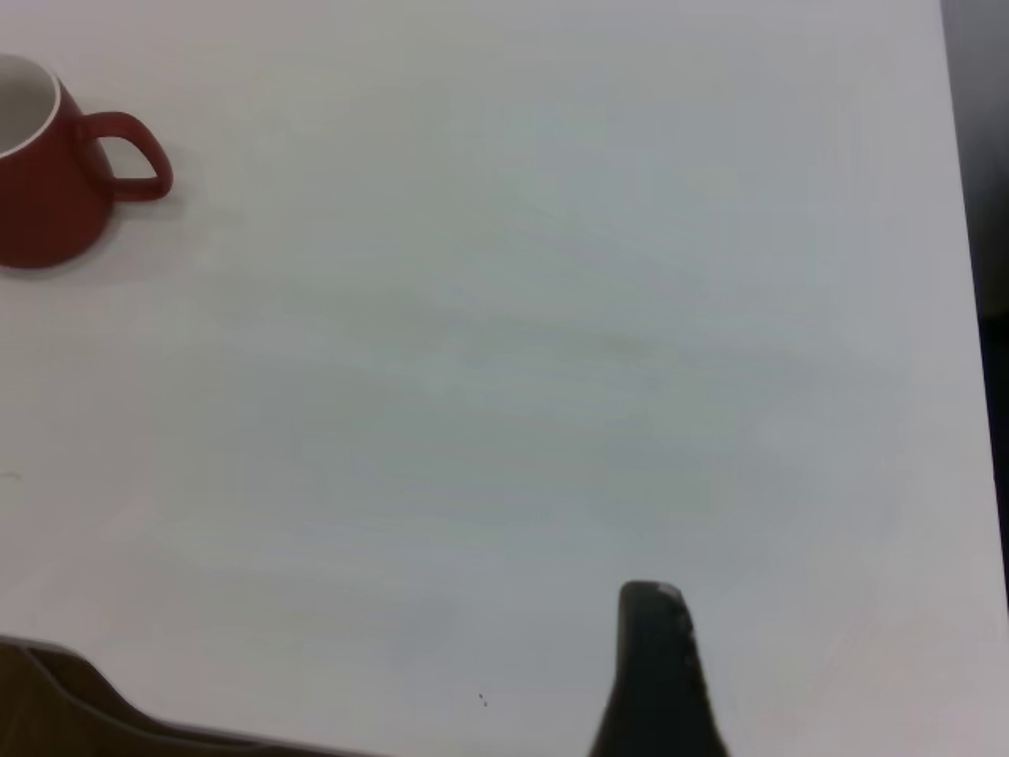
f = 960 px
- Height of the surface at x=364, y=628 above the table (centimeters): 0.0
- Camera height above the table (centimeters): 46.2
